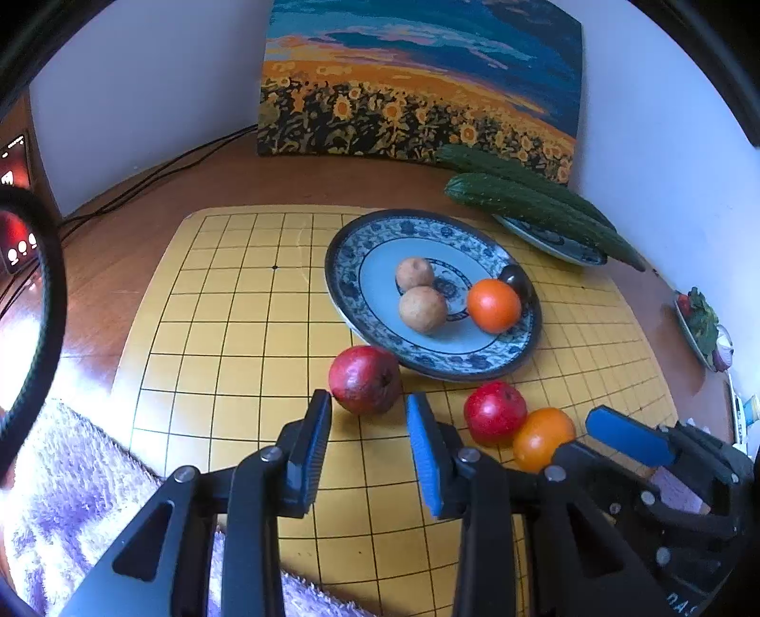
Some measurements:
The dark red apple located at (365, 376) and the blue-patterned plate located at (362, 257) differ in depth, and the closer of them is the dark red apple.
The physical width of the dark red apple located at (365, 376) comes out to 3.0 cm.
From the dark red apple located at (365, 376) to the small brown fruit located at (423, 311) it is 5.3 cm.
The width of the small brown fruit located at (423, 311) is 2.6 cm.
